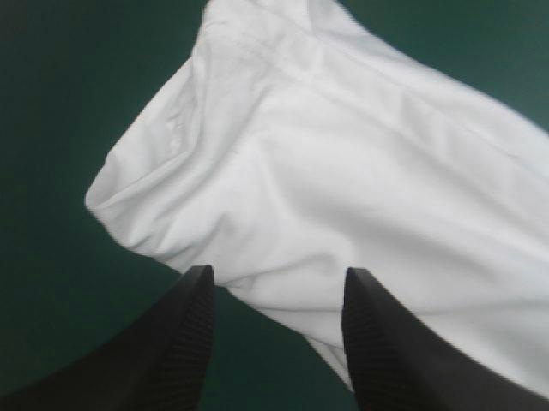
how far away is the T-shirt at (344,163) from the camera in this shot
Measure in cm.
23.0 cm
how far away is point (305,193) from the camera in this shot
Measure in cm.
23.5 cm
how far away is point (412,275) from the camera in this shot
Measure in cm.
21.4 cm
